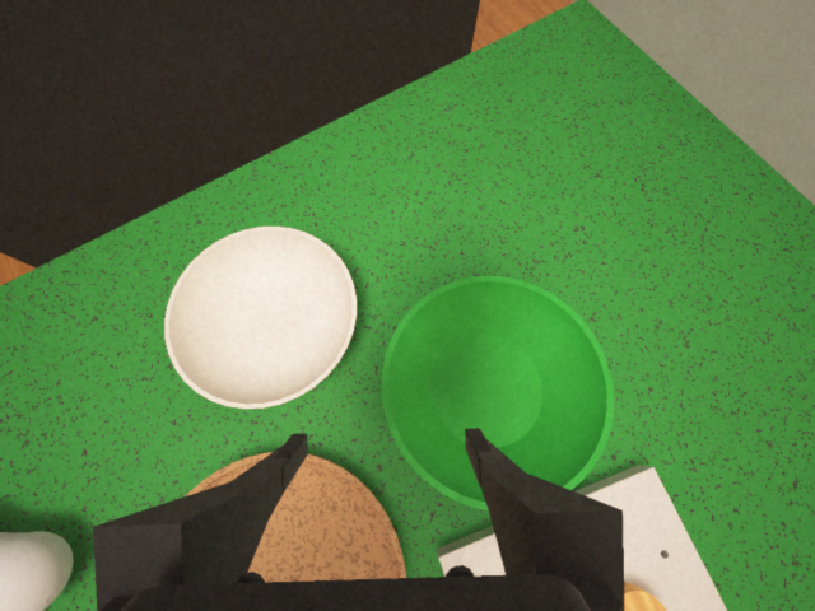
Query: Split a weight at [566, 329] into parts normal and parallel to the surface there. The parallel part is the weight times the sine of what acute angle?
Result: 57°
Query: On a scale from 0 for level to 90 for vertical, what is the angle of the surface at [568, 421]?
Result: 47°
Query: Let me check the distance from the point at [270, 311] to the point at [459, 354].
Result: 16 cm
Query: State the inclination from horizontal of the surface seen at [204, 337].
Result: 42°
